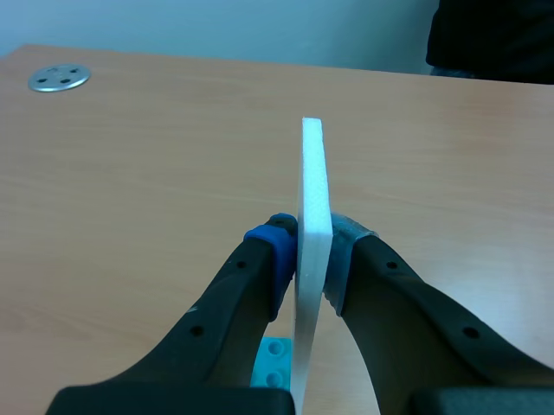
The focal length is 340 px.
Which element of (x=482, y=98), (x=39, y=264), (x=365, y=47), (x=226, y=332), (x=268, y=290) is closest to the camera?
(x=226, y=332)

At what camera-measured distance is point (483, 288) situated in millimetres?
253

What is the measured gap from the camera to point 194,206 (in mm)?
302

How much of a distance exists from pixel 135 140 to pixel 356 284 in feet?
1.110

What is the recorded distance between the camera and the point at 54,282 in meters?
0.253

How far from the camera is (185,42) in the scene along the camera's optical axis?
2.159 feet

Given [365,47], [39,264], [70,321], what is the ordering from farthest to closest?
[365,47], [39,264], [70,321]

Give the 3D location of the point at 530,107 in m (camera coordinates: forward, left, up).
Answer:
(0.430, -0.320, 0.136)

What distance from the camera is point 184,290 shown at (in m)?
0.250

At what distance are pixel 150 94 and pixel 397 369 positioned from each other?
44.2cm

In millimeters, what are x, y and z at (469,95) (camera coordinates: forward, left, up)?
(444, -250, 156)

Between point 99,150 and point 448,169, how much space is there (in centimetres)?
36.1

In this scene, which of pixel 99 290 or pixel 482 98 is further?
pixel 482 98

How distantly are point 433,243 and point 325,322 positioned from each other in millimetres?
117

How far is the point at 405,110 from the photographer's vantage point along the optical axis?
41.6 centimetres

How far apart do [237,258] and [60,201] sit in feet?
0.939

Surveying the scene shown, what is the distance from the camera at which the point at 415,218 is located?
0.298 m

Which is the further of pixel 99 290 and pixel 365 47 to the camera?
pixel 365 47

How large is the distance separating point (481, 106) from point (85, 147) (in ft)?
1.546

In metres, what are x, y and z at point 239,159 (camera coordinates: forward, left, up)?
(0.346, 0.041, 0.055)

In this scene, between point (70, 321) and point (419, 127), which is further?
point (419, 127)

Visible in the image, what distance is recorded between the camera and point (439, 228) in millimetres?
291

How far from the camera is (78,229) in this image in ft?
0.938
